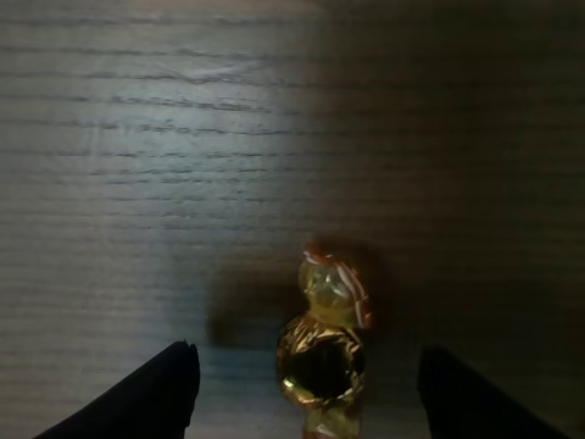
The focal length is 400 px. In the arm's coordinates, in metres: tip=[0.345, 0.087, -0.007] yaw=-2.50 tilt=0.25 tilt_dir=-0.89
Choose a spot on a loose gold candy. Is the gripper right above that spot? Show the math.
Loose gold candy: pixel (322, 351)
Going straight down, the gripper lands at: (314, 345)
Error right in the image ≈ 0.001 m
Error up in the image ≈ 0.002 m
Image right, in the arm's axes = (cos(yaw), sin(yaw)) = (cos(-2.50), sin(-2.50)) = (-0.801, -0.598)
Image up, in the arm's axes = (-sin(yaw), cos(yaw)) = (0.598, -0.801)
Move = error right * image right + error up * image up = 0.001 * (-0.801, -0.598) + 0.002 * (0.598, -0.801) = (0.000, -0.002) m
Goal = tip + move = (0.345, 0.087) + (0.000, -0.002) = (0.345, 0.085) m
Length of the move = sqrt(0.000^2 + (-0.002)^2) = 0.002 m
Lined up (within 0.02 m)? 0.002 < 0.02, so yes
